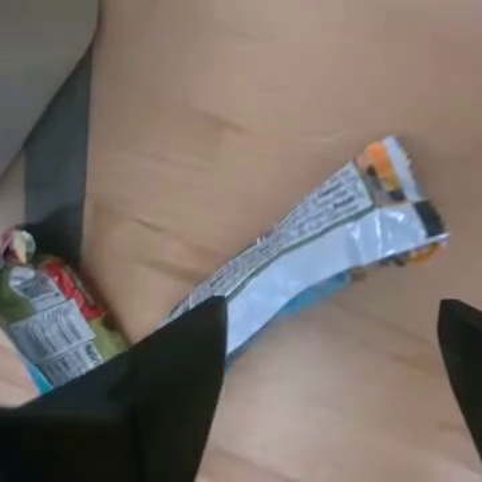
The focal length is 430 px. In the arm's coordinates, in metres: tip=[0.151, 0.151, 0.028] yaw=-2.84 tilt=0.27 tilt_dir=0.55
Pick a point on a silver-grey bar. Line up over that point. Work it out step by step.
Silver-grey bar: at (313, 255)
Spot straight below the gripper: (353, 273)
Gap right in the image ≈ -0.011 m
Gap up in the image ≈ 0.004 m
Image right, in the arm's axes = (cos(yaw), sin(yaw)) = (cos(-2.84), sin(-2.84)) = (-0.955, -0.297)
Image up, in the arm's axes = (-sin(yaw), cos(yaw)) = (0.297, -0.955)
Move = gap right · image right + gap up · image up = -0.011 · (-0.955, -0.297) + 0.004 · (0.297, -0.955) = (0.012, -0.001) m
Target = tip + move = (0.151, 0.151) + (0.012, -0.001) = (0.163, 0.150) m
Length of the move = √(0.012² + (-0.001)²) = 0.012 m
Lined up before moving (within 0.02 m)? 0.012 < 0.02, so yes
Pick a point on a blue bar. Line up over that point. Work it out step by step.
Blue bar: at (47, 322)
Spot straight below the gripper: (353, 273)
Gap right in the image ≈ -0.112 m
Gap up in the image ≈ -0.034 m
Image right, in the arm's axes = (cos(yaw), sin(yaw)) = (cos(-2.84), sin(-2.84)) = (-0.955, -0.297)
Image up, in the arm's axes = (-sin(yaw), cos(yaw)) = (0.297, -0.955)
Move = gap right · image right + gap up · image up = -0.112 · (-0.955, -0.297) + (-0.034) · (0.297, -0.955) = (0.097, 0.066) m
Target = tip + move = (0.151, 0.151) + (0.097, 0.066) = (0.248, 0.217) m
Length of the move = √(0.097² + 0.066²) = 0.117 m
Lined up before moving (within 0.02 m)? 0.117 ≥ 0.02, so no
